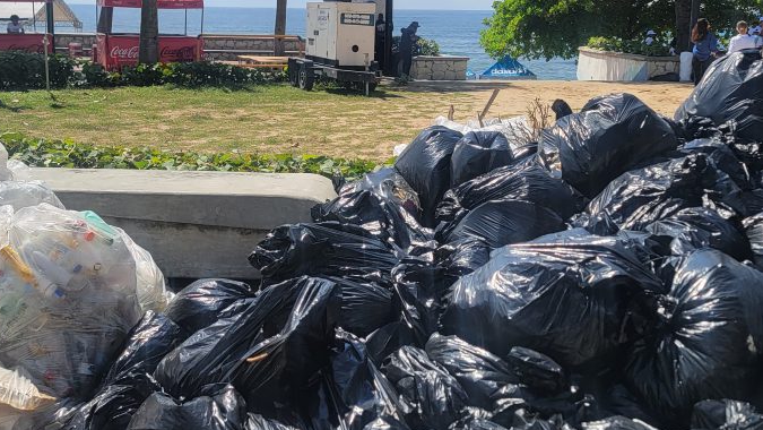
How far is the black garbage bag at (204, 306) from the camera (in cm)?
345.5
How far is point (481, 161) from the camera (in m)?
4.105
